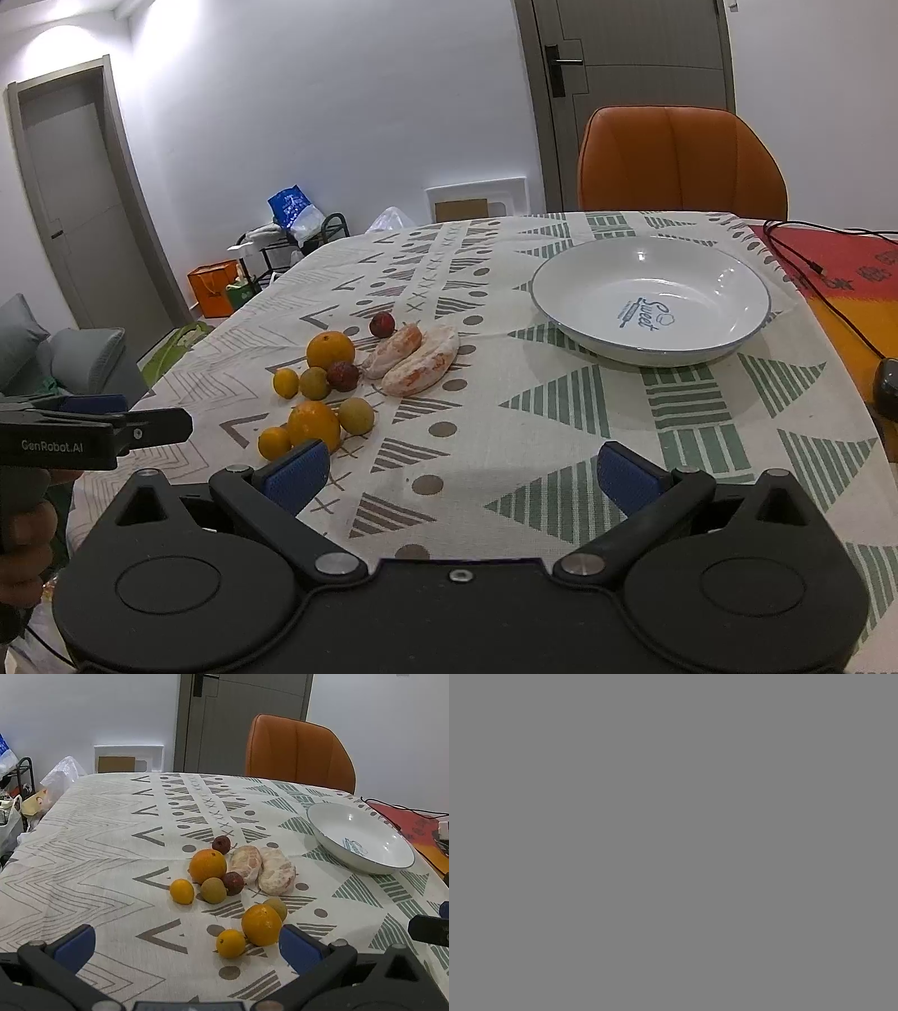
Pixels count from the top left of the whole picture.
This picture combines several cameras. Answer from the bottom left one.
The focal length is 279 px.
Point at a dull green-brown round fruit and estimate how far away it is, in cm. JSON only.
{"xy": [278, 907], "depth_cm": 26.3}
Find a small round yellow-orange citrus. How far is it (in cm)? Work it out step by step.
Position in the image: (230, 943)
Edge pixels: (230, 928), (230, 959)
Apparent span = 959 − 928 = 31 px
Actual span ≈ 2.6 cm
Depth = focal length × actual span ÷ apparent span = 279 × 2.6 ÷ 31 = 23.4 cm
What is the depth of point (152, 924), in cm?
25.4
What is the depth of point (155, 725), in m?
1.627
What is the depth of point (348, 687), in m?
1.159
